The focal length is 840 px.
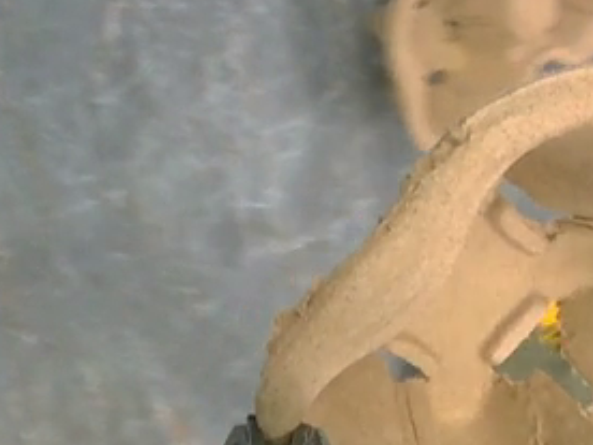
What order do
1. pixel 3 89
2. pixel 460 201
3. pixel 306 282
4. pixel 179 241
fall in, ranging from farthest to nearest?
pixel 306 282 → pixel 179 241 → pixel 3 89 → pixel 460 201

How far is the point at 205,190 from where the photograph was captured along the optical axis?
1.448 feet

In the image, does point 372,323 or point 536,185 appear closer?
point 372,323

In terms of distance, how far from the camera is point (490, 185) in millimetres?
129

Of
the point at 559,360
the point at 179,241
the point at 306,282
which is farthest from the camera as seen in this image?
the point at 306,282

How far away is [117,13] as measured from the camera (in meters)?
0.39

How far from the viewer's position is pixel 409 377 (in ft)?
0.58

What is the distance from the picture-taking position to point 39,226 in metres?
0.39

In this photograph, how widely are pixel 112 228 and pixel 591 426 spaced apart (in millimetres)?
284

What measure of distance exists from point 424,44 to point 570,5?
0.11 m

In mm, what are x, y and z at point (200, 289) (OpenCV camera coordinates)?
(-52, 37, 455)

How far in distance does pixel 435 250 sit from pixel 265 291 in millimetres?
360

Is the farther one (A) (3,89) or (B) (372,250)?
(A) (3,89)

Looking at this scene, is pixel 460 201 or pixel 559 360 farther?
pixel 559 360

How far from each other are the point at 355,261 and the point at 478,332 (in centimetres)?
6.1

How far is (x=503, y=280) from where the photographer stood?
178 mm

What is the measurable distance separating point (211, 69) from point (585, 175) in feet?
0.97

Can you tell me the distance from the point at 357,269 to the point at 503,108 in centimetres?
3.2

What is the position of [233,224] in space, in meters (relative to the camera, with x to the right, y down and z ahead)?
(-0.034, 0.002, 0.458)

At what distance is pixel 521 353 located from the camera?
187mm

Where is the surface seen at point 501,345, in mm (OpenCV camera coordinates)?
(44, 27, 180)

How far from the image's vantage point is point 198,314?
0.46 metres

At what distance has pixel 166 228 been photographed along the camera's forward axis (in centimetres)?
43.3
